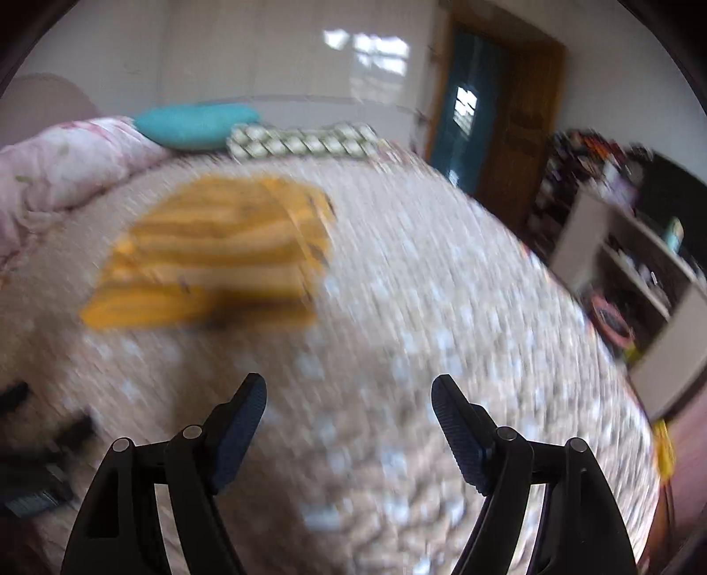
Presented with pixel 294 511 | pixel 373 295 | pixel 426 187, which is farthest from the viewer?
pixel 426 187

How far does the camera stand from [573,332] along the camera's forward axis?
0.691 feet

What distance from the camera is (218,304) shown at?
0.552 ft

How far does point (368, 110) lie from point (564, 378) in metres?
2.131

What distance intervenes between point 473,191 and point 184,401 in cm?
349.4

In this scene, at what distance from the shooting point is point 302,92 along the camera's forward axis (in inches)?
59.72

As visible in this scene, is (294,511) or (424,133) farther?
(424,133)

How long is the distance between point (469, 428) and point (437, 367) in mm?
96

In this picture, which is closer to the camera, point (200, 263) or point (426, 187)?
point (200, 263)

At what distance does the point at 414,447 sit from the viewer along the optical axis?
12.6cm

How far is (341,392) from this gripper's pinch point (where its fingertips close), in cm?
2.4

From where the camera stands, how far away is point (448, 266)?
27.1cm

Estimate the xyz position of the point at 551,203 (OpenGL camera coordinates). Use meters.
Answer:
(1.547, 0.774, -1.542)

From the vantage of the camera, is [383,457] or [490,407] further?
[490,407]

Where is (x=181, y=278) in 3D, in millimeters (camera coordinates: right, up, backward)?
(-114, 18, -159)

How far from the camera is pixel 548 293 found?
0.844 ft

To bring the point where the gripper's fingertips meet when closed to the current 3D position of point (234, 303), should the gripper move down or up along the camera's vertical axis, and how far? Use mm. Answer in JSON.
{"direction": "up", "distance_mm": 38}

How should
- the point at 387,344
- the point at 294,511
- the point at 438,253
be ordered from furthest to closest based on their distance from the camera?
the point at 438,253, the point at 387,344, the point at 294,511

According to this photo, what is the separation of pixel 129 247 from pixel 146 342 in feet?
0.287

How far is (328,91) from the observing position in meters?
1.533

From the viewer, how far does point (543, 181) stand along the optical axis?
1575mm

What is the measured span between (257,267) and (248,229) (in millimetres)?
44

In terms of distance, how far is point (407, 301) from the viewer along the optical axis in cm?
21.7

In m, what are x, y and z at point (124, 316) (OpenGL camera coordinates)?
(-0.170, -0.009, -0.153)

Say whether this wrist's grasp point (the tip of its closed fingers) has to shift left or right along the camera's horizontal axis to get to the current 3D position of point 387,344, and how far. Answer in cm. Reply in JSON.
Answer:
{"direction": "right", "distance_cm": 2.5}

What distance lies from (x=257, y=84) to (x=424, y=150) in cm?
174.2

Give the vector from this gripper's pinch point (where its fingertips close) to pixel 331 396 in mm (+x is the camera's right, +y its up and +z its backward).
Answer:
(-11, -14, -16)
